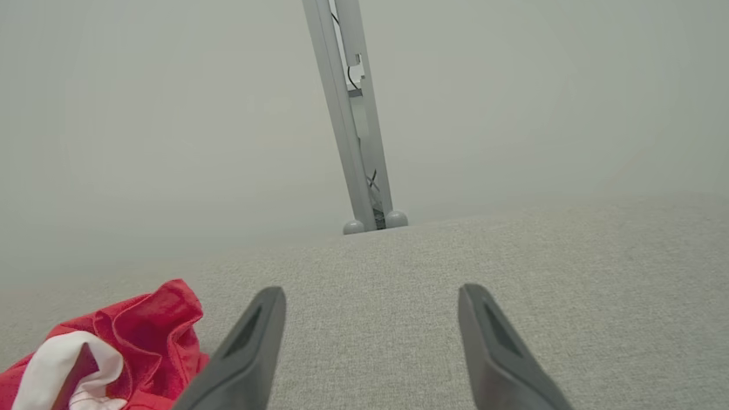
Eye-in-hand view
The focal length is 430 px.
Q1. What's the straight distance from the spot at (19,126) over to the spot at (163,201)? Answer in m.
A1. 0.240

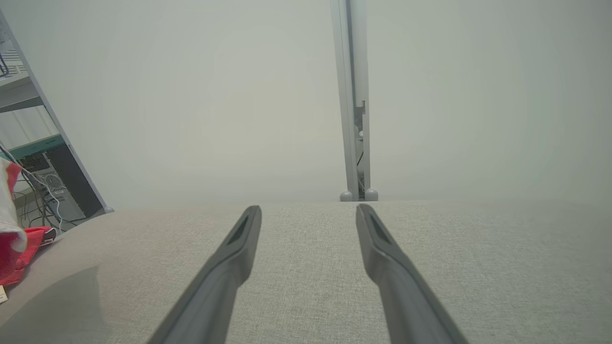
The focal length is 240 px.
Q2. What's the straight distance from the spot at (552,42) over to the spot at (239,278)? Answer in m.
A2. 0.766

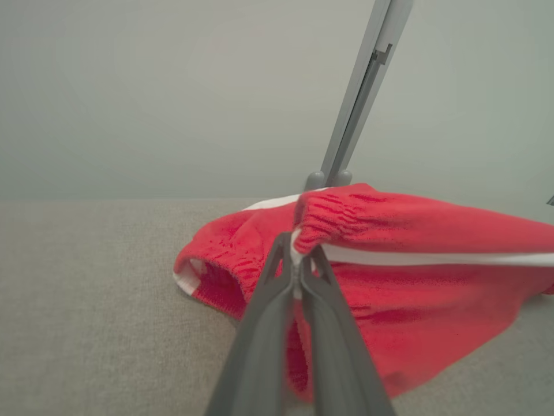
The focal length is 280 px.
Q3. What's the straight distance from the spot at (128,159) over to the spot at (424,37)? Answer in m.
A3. 0.562

